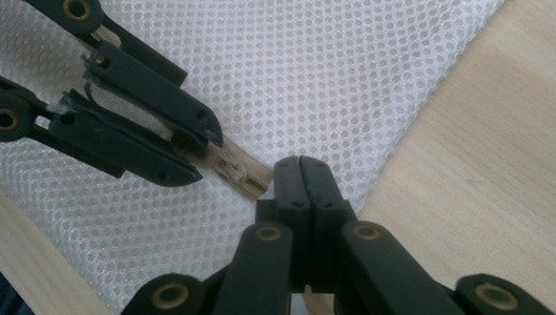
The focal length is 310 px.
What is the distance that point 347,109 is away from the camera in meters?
0.116

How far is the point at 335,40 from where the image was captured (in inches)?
4.87

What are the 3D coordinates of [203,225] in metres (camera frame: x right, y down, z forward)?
(-0.027, 0.024, 0.109)

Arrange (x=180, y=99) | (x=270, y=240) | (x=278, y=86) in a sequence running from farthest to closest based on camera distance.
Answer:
(x=278, y=86) → (x=180, y=99) → (x=270, y=240)

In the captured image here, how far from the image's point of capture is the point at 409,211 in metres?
0.113

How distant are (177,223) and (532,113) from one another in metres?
0.135

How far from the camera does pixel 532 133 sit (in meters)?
0.114

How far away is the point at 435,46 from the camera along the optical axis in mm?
117

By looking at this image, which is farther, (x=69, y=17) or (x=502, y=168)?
(x=502, y=168)

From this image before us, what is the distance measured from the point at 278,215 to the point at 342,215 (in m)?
0.014

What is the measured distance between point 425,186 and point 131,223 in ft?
0.353

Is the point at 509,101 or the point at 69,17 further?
the point at 509,101

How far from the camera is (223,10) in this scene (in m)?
0.130

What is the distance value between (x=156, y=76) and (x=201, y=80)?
34 millimetres

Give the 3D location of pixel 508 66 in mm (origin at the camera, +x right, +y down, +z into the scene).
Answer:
(87, -35, 119)

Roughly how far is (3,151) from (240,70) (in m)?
0.098

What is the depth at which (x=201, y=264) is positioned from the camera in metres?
0.100

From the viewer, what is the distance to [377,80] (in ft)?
0.385

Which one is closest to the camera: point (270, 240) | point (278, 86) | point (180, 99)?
point (270, 240)

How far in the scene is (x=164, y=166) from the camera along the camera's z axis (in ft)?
0.306

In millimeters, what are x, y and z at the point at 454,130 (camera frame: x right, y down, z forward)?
(65, -10, 116)

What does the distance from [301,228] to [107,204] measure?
0.263 feet

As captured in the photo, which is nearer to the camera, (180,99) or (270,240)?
(270,240)
